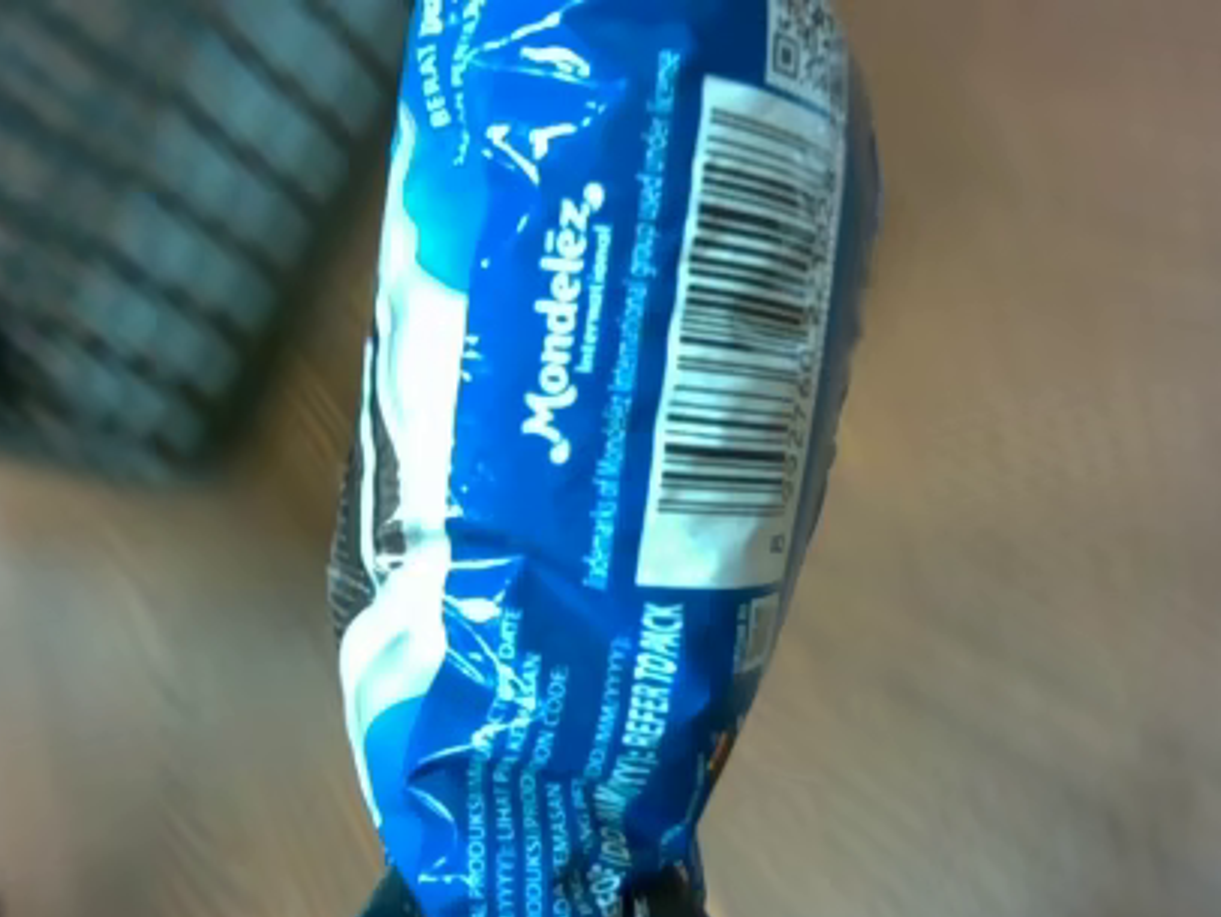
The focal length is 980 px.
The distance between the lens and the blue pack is 2.7 inches.
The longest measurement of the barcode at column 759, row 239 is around 1.4 inches.
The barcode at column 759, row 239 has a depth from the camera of 2.8 inches.
